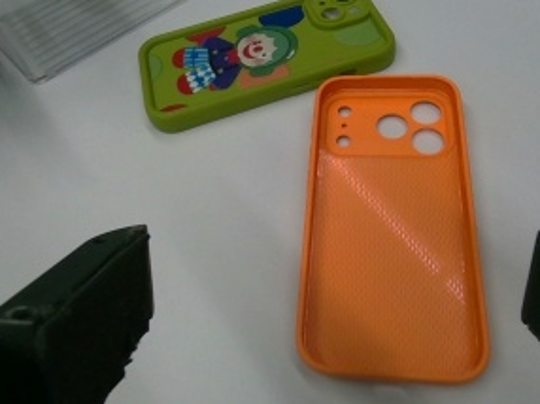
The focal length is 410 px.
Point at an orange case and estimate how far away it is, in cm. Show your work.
Location: (393, 231)
Endpoints: (304, 230), (476, 230)
Size in pixels = 476 - 304 = 172 px
Real size ≈ 7.7 cm
Distance = focal length * real size / size in pixels = 410 * 7.7 / 172 = 18.4 cm
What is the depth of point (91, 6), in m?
0.314
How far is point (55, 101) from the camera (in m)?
0.267
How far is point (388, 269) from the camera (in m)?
0.183
